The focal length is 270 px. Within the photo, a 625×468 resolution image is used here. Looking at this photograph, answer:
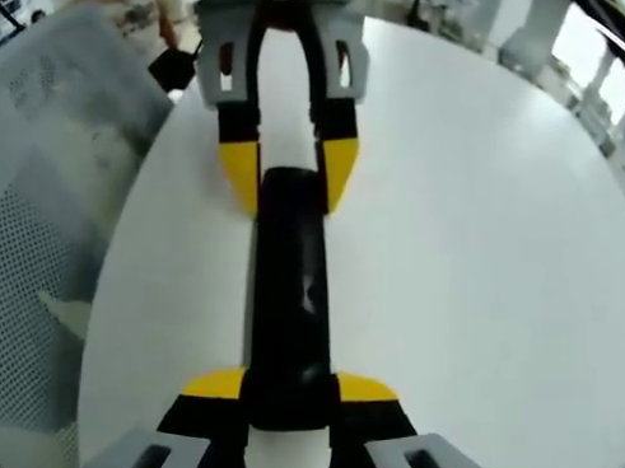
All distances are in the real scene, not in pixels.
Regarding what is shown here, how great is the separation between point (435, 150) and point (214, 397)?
9.90 inches

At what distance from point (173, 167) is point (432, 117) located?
0.26 m

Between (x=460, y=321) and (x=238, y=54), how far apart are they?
0.20 m

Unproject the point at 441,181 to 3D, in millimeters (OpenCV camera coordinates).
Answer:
(109, -44, 206)

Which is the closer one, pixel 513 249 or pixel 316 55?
pixel 316 55

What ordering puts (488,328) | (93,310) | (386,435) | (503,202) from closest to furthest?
(386,435) → (93,310) → (488,328) → (503,202)

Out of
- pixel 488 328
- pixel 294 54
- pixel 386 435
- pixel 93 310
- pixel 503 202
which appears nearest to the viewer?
pixel 386 435

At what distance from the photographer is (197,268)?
0.468 feet

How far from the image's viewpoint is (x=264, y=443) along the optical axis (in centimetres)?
10.2

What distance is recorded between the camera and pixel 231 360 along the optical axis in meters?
0.12

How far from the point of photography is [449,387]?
12.6cm

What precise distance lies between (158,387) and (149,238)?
0.09 meters

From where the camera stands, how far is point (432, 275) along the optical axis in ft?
0.53

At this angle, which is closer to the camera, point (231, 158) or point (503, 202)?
point (231, 158)

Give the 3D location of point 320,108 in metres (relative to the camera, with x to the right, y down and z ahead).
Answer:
(0.005, -0.069, 0.136)

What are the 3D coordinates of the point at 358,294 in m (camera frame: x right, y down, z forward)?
(0.026, 0.034, 0.149)

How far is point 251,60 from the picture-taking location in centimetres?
12.2

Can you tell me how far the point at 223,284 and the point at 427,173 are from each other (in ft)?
0.58

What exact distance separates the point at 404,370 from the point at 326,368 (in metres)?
0.05

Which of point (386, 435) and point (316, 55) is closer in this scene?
point (386, 435)

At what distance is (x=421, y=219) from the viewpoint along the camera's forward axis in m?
0.18

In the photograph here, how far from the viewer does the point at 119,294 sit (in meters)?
0.13

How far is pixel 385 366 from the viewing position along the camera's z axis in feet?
0.43
